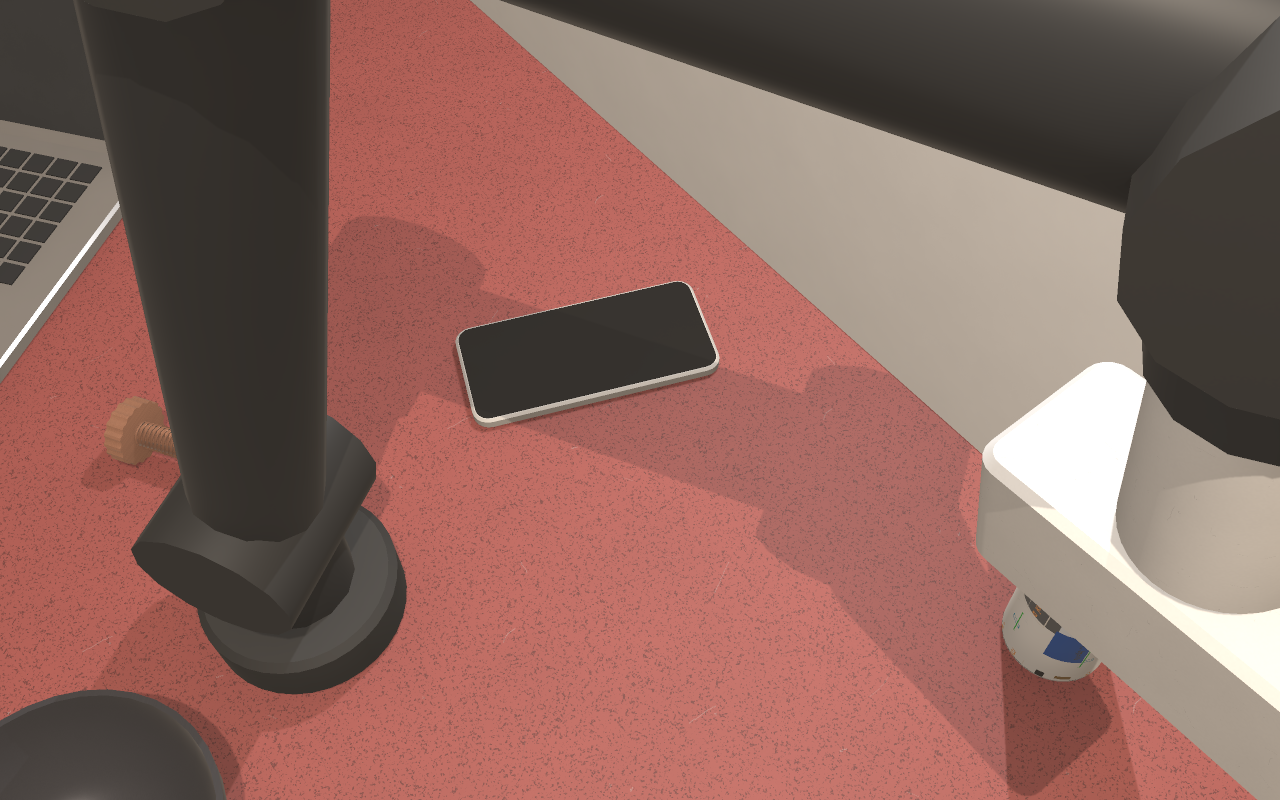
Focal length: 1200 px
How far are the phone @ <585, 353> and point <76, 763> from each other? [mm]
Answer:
350
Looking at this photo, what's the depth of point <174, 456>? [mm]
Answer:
682
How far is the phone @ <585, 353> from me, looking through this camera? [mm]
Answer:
732
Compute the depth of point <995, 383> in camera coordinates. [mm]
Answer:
910
